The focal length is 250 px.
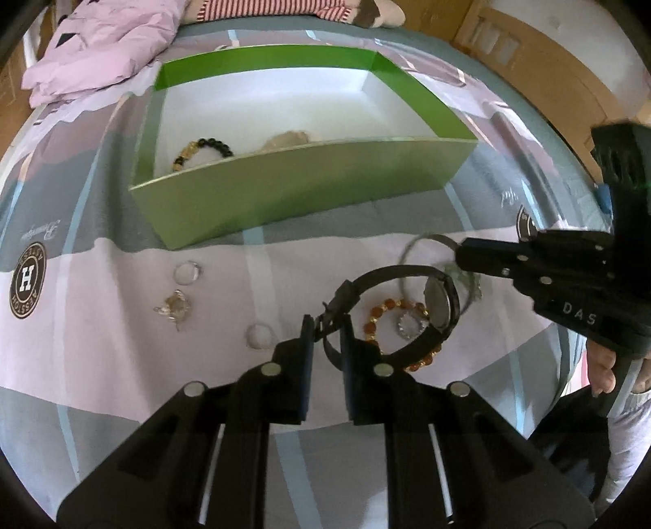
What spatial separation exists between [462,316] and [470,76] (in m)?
0.778

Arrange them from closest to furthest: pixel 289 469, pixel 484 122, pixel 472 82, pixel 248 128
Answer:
pixel 289 469 → pixel 248 128 → pixel 484 122 → pixel 472 82

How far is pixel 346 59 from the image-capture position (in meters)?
0.254

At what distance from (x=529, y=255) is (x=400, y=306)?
10.0cm

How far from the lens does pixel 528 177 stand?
323 millimetres

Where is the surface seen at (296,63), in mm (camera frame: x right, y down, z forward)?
(-36, -242, 239)

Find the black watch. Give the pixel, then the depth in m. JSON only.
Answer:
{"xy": [442, 303], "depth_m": 0.135}

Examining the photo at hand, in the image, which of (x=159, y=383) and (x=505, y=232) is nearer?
(x=159, y=383)

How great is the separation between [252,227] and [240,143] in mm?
102

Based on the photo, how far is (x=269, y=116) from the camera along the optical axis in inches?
9.66

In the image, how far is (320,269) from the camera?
0.179m

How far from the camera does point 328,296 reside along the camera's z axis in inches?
6.77

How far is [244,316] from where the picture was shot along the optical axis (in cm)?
15.4

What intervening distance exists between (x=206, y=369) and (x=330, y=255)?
11.9 cm

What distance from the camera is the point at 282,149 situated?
12.5cm

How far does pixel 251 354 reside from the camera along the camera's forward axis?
14.5cm

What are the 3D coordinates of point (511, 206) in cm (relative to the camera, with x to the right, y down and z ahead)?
(24.0, -6.9, 25.4)

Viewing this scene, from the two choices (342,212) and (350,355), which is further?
(342,212)
